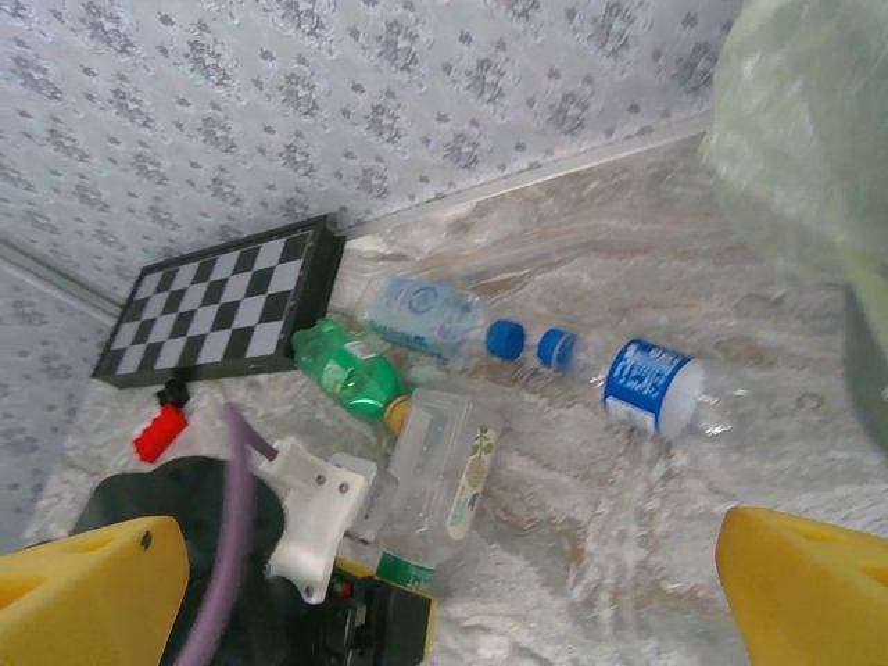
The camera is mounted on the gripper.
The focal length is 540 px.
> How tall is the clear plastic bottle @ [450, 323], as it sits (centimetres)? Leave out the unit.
5.8
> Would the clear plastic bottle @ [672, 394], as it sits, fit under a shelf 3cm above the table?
no
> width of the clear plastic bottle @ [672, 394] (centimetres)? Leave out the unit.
5.3
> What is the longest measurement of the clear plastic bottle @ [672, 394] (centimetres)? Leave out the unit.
14.9
